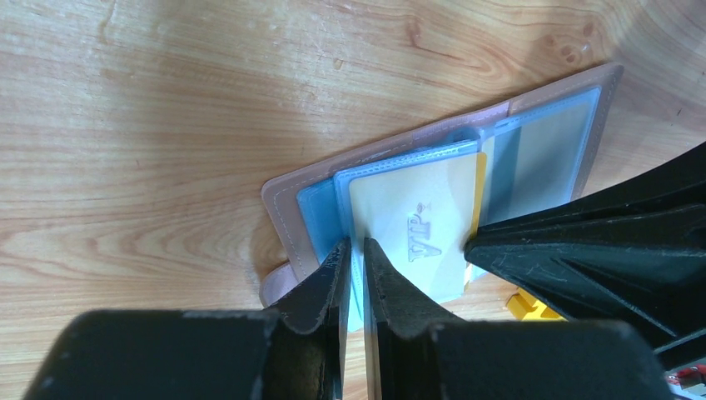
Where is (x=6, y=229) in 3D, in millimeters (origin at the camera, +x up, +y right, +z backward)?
(-7, -102, -102)

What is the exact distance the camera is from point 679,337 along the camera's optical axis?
0.13 m

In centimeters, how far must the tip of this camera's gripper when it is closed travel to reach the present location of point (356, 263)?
1.1

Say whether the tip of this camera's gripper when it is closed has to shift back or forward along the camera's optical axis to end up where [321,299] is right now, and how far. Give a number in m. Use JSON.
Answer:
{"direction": "back", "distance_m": 0.064}

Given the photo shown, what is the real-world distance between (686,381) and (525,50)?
138 millimetres

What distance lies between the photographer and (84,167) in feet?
0.33

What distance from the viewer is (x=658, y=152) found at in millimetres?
215

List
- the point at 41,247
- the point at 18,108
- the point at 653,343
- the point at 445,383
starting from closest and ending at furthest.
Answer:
the point at 445,383
the point at 18,108
the point at 41,247
the point at 653,343

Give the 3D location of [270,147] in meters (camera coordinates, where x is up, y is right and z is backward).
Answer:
(0.019, -0.029, -0.118)

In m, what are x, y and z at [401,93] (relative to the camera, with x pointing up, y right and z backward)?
(0.038, 0.015, -0.125)

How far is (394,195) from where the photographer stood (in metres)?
0.14

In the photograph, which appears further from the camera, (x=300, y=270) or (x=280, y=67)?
(x=300, y=270)

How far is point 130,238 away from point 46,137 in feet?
0.13

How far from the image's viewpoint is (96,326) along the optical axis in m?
0.03

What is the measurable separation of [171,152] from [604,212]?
15.5cm

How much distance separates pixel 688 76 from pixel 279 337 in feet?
0.79

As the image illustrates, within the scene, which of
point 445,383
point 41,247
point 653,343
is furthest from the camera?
point 653,343

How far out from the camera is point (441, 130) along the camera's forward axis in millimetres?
139

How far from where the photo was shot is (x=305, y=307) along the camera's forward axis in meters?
0.08

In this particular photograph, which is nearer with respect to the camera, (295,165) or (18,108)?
(18,108)

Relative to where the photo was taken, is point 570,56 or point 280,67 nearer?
point 280,67

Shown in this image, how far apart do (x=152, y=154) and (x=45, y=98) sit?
0.03 m

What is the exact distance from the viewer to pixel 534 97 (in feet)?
0.48

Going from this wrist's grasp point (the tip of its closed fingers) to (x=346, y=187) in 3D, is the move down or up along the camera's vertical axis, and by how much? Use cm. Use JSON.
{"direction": "up", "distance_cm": 2.3}

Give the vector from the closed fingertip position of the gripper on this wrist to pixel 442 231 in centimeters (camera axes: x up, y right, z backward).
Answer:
(0.5, 3.8, -1.0)

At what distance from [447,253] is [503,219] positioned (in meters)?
0.03

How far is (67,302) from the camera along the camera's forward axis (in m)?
0.12
